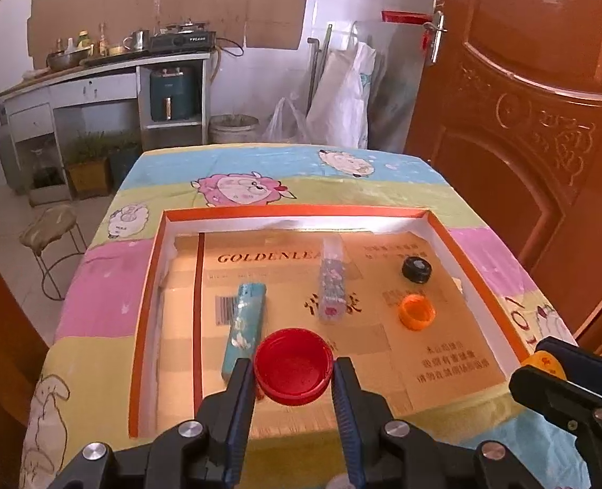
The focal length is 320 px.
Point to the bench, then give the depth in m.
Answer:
(97, 293), 0.247 m

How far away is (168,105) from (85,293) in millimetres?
1506

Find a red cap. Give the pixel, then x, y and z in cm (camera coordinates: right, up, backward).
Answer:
(295,365), at (-0.2, -4.6, -11.8)

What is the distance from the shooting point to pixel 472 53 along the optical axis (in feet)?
2.238

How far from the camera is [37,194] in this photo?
145.1cm

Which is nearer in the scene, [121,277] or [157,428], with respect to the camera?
[157,428]

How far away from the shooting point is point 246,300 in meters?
0.242

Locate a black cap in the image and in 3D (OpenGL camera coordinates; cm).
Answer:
(418, 269), at (11.4, -2.2, -29.9)

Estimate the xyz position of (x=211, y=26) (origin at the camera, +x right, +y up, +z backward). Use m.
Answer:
(-0.515, 1.323, -1.560)

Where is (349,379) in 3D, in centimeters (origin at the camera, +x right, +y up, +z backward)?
(1.7, -4.4, -10.0)

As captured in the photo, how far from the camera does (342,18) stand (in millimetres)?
1684

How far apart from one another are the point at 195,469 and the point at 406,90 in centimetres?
165.0

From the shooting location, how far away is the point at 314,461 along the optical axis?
0.543 ft

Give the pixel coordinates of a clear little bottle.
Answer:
(333, 288)

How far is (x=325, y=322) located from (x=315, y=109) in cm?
144.7

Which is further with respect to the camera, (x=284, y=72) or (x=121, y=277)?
(x=284, y=72)

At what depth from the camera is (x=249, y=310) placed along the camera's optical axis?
0.236m

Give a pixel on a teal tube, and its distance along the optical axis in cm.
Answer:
(243,329), 22.4 cm

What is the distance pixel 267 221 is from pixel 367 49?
4.046 feet

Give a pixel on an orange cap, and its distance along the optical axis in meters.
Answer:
(416, 310), 0.264 meters

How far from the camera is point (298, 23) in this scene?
1.660 metres

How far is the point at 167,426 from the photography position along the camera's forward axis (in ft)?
0.558

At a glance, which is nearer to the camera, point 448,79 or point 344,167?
point 344,167
